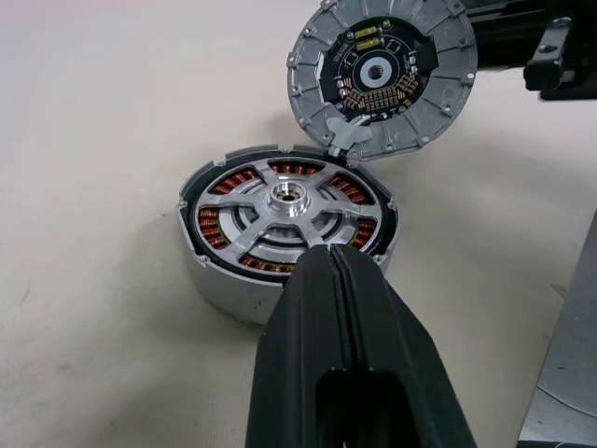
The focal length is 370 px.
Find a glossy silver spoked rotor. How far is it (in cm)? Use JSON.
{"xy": [284, 210], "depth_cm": 14.9}
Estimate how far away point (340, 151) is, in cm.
17.7
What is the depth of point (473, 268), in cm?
17.4
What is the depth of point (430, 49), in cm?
16.1
